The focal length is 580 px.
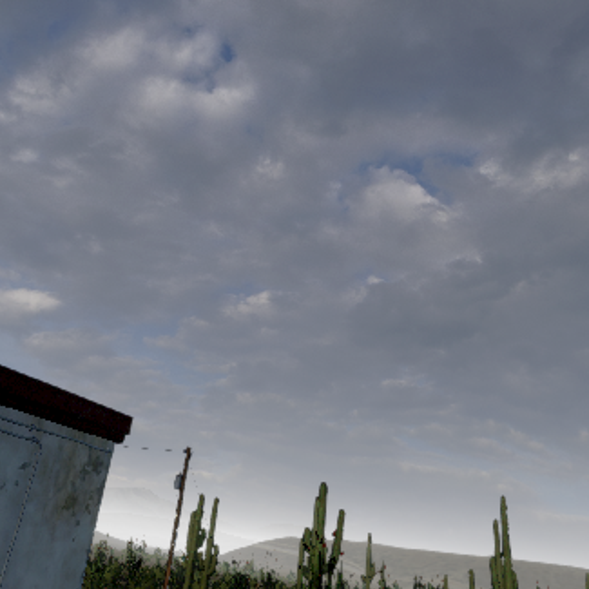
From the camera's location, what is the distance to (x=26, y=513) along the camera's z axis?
4.82 metres

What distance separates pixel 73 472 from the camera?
209 inches

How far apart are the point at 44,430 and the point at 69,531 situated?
967 mm

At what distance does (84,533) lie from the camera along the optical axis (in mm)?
5421

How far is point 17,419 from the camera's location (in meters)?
4.73

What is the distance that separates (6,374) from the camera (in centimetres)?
453

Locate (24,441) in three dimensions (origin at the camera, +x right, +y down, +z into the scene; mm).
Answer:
(-2231, 1169, 4798)

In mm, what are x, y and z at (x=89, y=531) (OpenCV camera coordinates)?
(-1894, 2115, 5487)

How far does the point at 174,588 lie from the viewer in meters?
60.5

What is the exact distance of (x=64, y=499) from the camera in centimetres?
520

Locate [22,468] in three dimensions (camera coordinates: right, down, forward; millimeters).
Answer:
(-2226, 1377, 4783)

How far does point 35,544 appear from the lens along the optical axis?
193 inches

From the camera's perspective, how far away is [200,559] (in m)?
41.3
